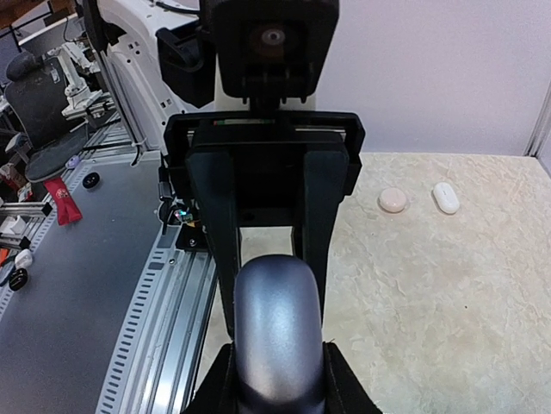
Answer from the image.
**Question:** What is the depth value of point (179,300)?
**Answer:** roughly 40 cm

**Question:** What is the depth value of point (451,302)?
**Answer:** roughly 34 cm

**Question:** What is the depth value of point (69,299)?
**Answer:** roughly 42 cm

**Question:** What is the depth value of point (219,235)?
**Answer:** roughly 11 cm

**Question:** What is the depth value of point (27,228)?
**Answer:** roughly 57 cm

